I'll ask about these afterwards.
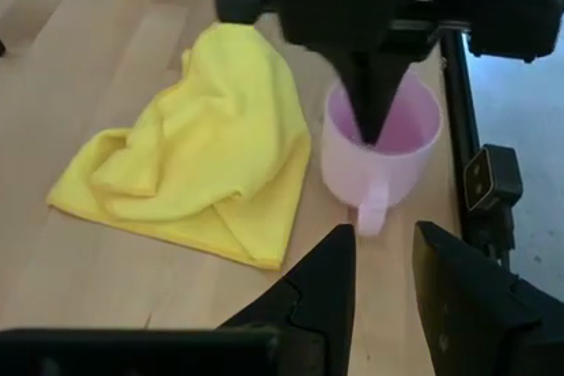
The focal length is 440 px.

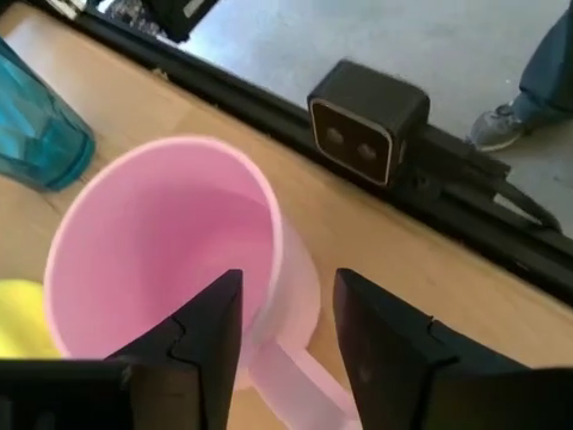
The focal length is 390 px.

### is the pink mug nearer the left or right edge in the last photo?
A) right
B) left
B

